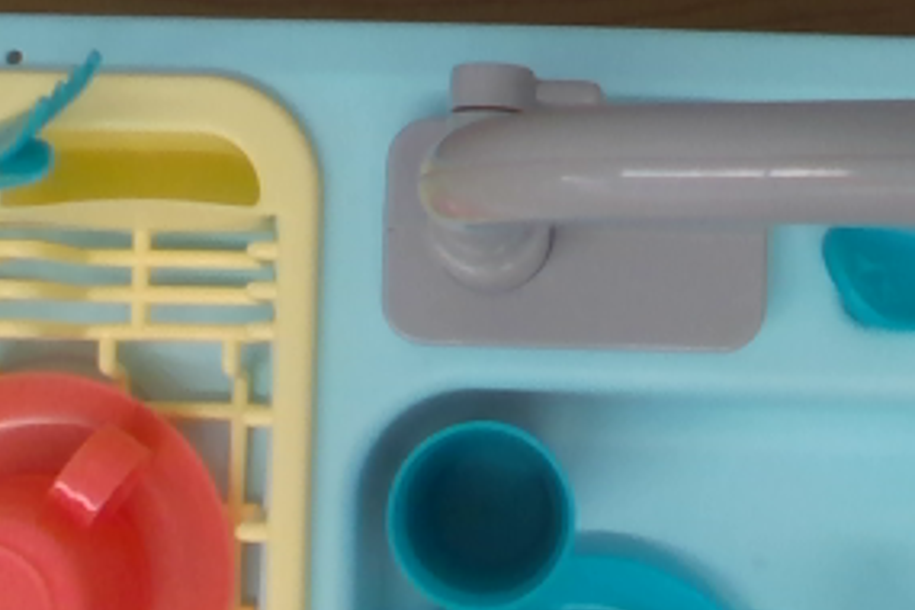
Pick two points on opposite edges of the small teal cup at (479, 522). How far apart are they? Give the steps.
Real size ≈ 4.1 cm
Opposite edges: (479, 422), (479, 608)
Size in pixels = 608 - 422 = 186 px
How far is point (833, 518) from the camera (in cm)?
49.7
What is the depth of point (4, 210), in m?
0.440
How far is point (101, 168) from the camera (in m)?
0.455
